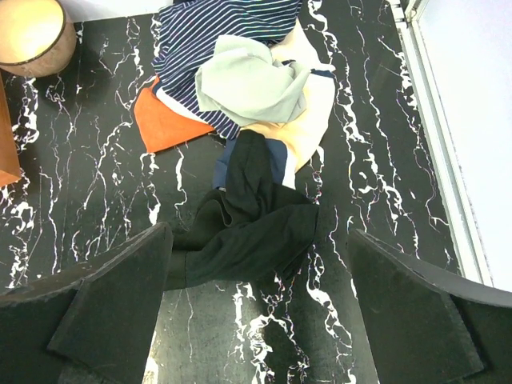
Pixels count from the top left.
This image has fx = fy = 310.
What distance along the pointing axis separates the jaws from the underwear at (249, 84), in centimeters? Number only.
25.8
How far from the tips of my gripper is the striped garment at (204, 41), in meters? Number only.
0.343
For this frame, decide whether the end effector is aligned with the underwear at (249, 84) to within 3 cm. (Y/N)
N
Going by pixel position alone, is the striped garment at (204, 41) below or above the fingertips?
above
